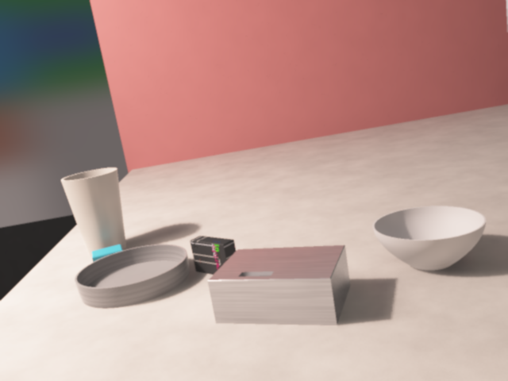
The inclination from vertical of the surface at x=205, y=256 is 0 degrees.
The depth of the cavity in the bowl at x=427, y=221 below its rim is 35 mm.
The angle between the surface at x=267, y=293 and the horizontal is 90 degrees.
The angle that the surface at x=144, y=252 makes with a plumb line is 3 degrees.
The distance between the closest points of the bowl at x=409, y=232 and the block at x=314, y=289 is 35 mm.
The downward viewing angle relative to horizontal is 12 degrees.
